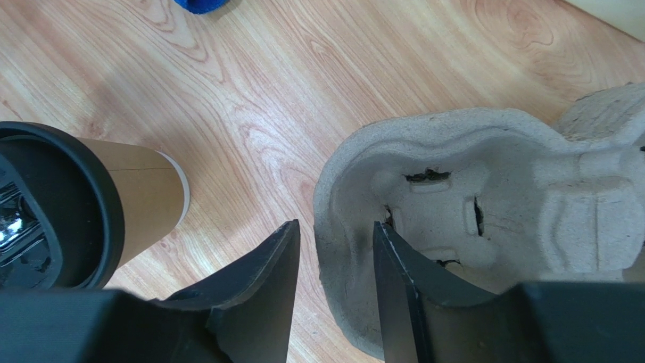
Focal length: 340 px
What distance lies between the round black lid and the tips of the gripper?
a: 24.2cm
b: 52.7cm
c: 11.1cm
d: 5.1cm
Answer: c
